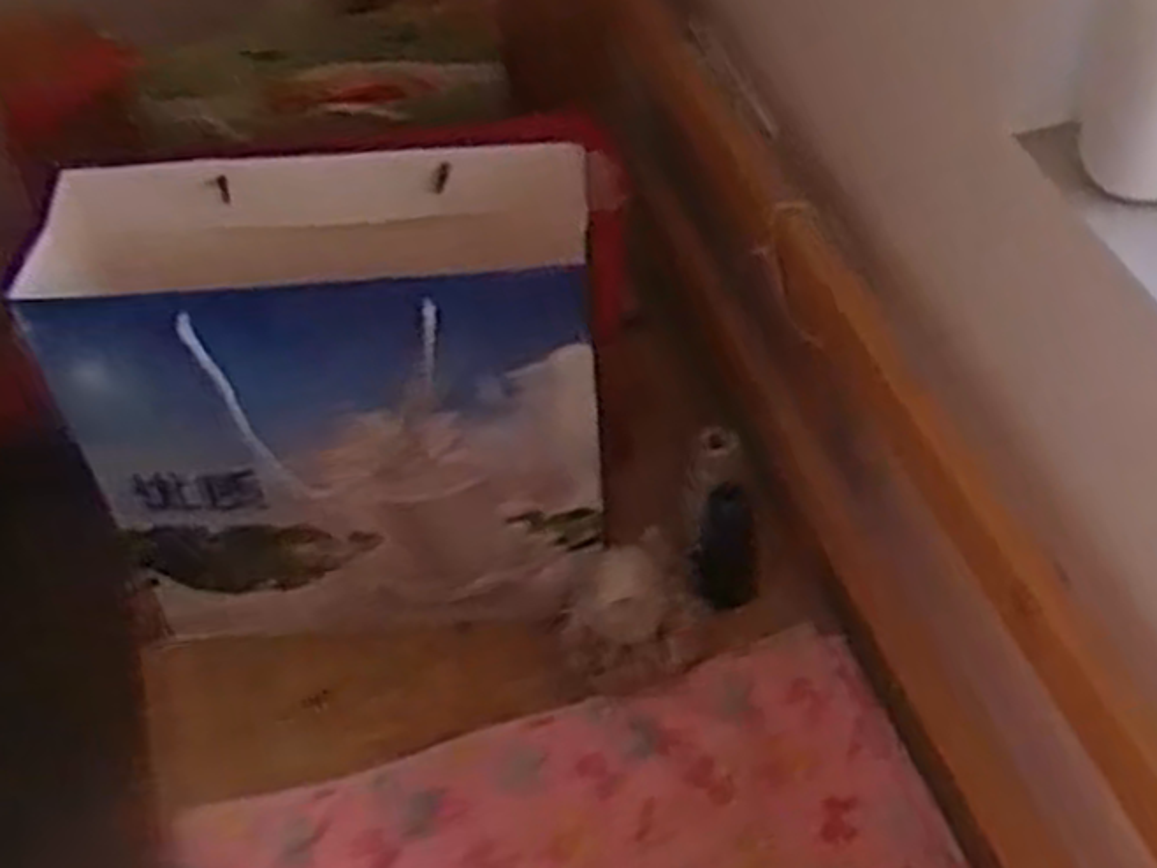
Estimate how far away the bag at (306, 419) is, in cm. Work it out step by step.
Edges: (10, 305), (589, 305)
True size ≈ 40.1 cm
Size in the image = 589 - 10 = 579 px
Focal length ≈ 1330 px
Depth = focal length · true size / size in the image = 1330 · 40.1 / 579 = 92.1 cm
